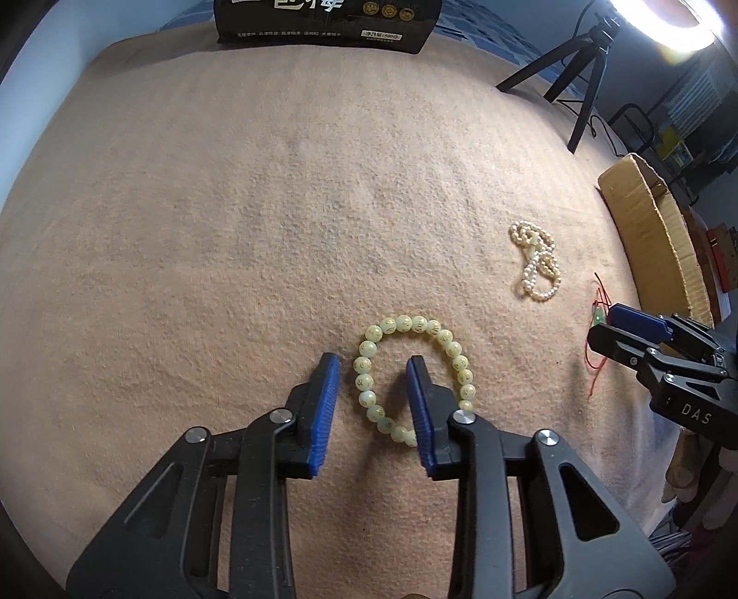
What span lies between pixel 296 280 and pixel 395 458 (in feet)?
0.31

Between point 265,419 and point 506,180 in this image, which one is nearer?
point 265,419

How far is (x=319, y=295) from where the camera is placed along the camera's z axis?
128mm

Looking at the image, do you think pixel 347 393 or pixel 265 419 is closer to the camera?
pixel 265 419

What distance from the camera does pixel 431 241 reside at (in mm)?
151

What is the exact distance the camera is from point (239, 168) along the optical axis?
141mm

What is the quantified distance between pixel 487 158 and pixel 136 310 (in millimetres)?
250

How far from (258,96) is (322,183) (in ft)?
0.35

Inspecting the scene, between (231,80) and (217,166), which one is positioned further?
(231,80)

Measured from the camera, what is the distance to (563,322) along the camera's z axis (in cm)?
15.5

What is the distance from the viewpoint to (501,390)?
0.429 feet

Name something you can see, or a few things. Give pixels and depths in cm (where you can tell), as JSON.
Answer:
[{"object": "tan blanket", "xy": [231, 208], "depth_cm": 13.2}, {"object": "pearl necklace", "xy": [537, 260]}, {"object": "pale bead bracelet", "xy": [364, 382]}]

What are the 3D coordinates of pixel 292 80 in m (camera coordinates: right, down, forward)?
(-0.063, -0.171, 0.179)

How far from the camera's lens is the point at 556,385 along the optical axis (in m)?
0.14

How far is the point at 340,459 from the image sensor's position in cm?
10.6

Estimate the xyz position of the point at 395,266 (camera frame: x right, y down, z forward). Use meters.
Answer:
(0.013, -0.012, 0.141)

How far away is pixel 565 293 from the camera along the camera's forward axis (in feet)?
0.54

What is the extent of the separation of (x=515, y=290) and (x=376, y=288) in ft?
0.28
